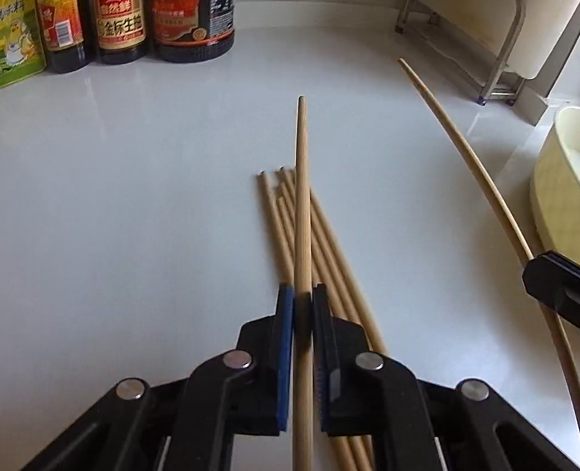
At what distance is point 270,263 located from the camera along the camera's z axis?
21.8cm

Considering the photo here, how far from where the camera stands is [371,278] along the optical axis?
220 millimetres

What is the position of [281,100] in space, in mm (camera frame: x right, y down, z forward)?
(-9, -133, 320)

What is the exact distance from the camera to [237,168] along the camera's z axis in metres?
0.262

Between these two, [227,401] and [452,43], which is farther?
[452,43]

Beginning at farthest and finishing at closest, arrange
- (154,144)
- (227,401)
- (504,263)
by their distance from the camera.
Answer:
(154,144) → (504,263) → (227,401)

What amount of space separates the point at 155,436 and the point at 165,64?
15.26 inches

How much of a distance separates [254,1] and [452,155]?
335 millimetres

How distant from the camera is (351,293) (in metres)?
0.208

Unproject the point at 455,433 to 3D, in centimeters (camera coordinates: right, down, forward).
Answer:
(3.8, 4.7, 6.3)

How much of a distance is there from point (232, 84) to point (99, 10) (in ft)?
0.609

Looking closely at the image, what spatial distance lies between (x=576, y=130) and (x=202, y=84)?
438 mm

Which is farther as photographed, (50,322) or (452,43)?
(452,43)

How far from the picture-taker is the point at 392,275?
223 millimetres

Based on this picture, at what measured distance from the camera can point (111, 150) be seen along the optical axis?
25.8 cm

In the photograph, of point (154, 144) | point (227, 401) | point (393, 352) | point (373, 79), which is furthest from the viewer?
point (373, 79)

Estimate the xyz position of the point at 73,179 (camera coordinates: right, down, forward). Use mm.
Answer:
(-177, -42, 236)

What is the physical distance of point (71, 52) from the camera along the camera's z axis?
0.306 meters

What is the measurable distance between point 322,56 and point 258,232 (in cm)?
27.8

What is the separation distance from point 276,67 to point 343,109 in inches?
3.96

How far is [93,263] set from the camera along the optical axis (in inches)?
7.88

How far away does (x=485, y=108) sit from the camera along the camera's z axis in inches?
14.75
